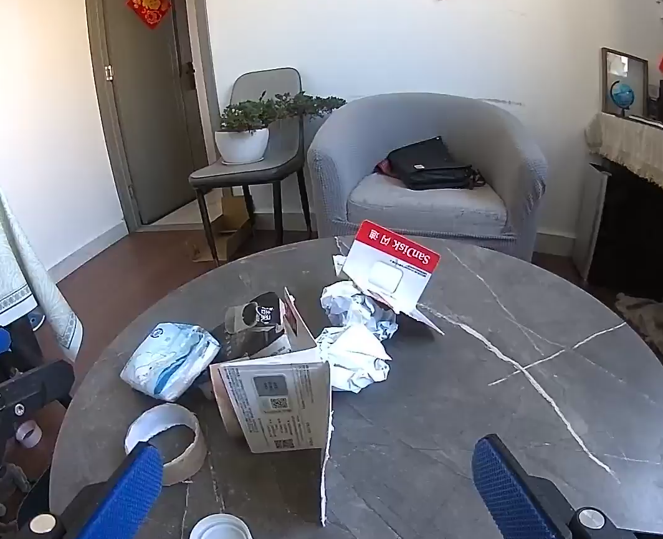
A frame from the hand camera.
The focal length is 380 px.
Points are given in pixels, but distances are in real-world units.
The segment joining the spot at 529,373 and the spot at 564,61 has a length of 1.6 m.
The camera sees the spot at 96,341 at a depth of 1.2 m.
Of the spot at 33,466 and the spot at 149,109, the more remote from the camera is the spot at 149,109.
